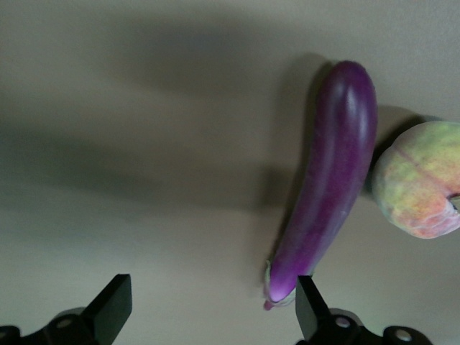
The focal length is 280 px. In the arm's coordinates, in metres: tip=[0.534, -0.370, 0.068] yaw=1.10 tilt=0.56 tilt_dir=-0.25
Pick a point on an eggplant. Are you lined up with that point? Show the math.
Eggplant: at (330, 179)
Going straight down, the gripper lands at: (206, 201)
Gap right in the image ≈ 0.085 m
Gap up in the image ≈ 0.032 m
Image right, in the arm's axes = (cos(yaw), sin(yaw)) = (cos(1.10), sin(1.10)) = (0.454, 0.891)
Image up, in the arm's axes = (-sin(yaw), cos(yaw)) = (-0.891, 0.454)
Move = gap right × image right + gap up × image up = 0.085 × (0.454, 0.891) + 0.032 × (-0.891, 0.454) = (0.010, 0.090) m
Target = tip + move = (0.534, -0.370) + (0.010, 0.090) = (0.544, -0.280) m
Distance to move = √(0.010² + 0.090²) = 0.091 m
Lined up (within 0.02 m)? 0.091 ≥ 0.02, so no
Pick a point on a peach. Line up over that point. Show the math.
Peach: at (420, 179)
Going straight down, the gripper lands at: (206, 201)
Gap right in the image ≈ 0.133 m
Gap up in the image ≈ 0.042 m
Image right, in the arm's axes = (cos(yaw), sin(yaw)) = (cos(1.10), sin(1.10)) = (0.454, 0.891)
Image up, in the arm's axes = (-sin(yaw), cos(yaw)) = (-0.891, 0.454)
Move = gap right × image right + gap up × image up = 0.133 × (0.454, 0.891) + 0.042 × (-0.891, 0.454) = (0.023, 0.138) m
Target = tip + move = (0.534, -0.370) + (0.023, 0.138) = (0.557, -0.232) m
Distance to move = √(0.023² + 0.138²) = 0.140 m
Lined up already (within 0.02 m)? 0.140 ≥ 0.02, so no
